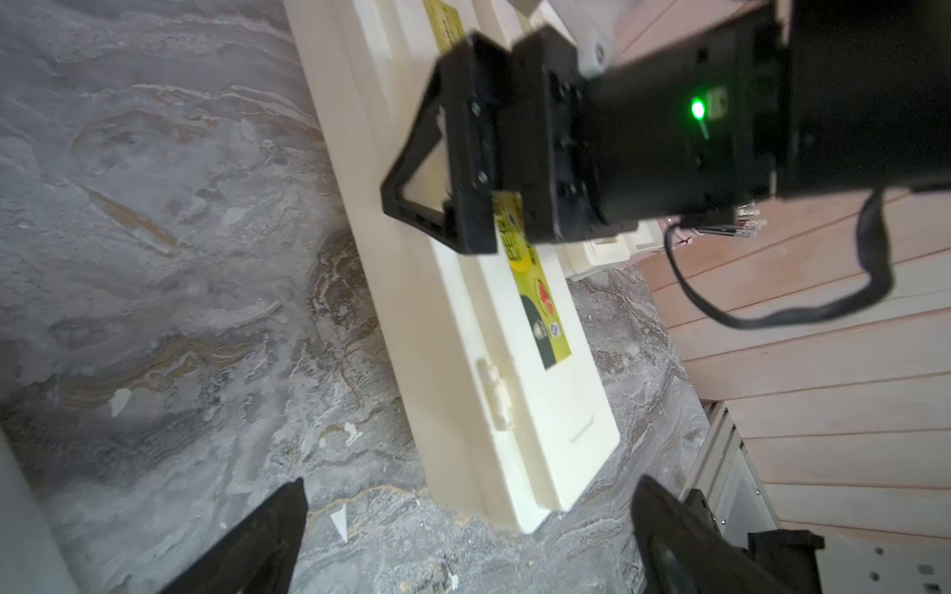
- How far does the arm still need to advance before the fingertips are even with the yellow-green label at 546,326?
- 88 millimeters
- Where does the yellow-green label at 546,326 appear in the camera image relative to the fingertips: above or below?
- above
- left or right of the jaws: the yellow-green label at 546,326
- right
